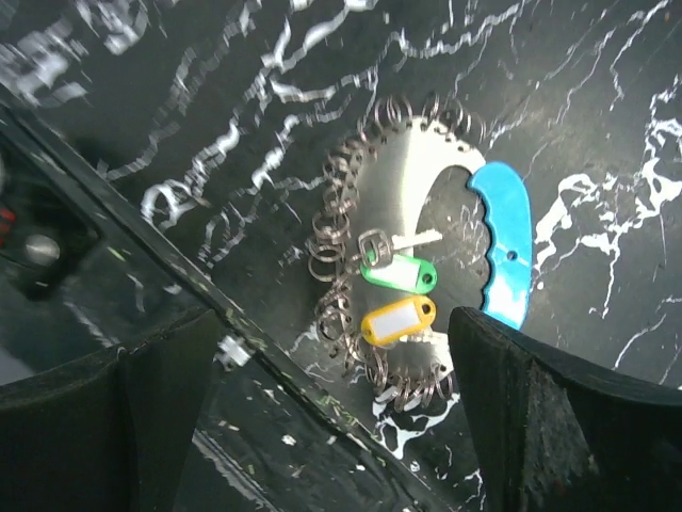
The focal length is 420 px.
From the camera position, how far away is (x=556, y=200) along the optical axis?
0.864 feet

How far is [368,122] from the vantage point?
0.896 feet

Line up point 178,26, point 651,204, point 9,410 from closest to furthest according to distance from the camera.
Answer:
point 9,410 < point 651,204 < point 178,26

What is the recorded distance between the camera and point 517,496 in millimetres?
96

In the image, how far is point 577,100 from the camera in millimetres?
262

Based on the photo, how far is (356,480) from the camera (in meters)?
0.277

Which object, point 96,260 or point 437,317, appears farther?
point 96,260

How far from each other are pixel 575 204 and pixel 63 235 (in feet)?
1.128

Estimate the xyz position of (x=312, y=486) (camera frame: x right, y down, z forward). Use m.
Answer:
(-0.019, 0.152, 0.279)

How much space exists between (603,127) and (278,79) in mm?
211

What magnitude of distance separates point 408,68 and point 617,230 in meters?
0.168

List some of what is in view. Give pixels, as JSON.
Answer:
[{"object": "keyring", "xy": [400, 197]}]

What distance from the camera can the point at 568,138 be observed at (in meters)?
0.263

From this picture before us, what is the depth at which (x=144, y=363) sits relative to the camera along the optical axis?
93 mm

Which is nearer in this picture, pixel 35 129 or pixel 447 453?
pixel 447 453

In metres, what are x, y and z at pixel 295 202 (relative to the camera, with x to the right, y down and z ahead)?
(-0.030, -0.038, 0.277)

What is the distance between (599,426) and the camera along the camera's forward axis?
6.5 cm

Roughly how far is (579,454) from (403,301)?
0.197 m
